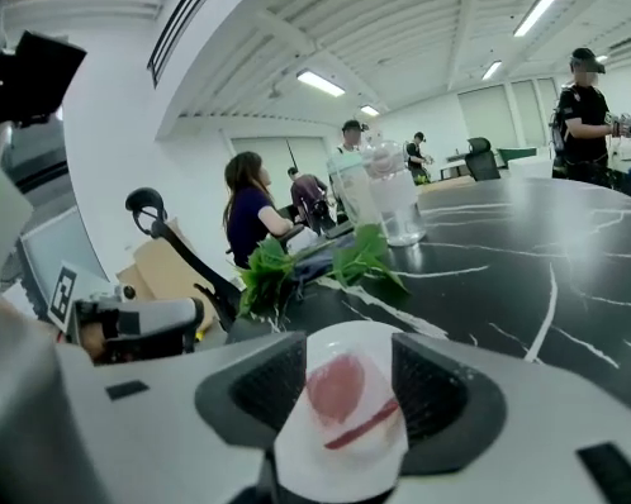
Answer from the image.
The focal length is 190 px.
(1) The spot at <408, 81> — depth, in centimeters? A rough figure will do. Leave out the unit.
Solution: 299
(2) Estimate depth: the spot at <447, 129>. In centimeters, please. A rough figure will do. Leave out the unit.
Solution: 380
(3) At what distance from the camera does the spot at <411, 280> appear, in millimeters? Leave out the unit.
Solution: 229
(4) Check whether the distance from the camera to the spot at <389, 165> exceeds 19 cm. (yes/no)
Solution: Yes.
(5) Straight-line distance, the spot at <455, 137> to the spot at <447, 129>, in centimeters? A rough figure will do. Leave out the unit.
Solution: 29
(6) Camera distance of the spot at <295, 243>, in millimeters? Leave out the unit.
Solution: 890
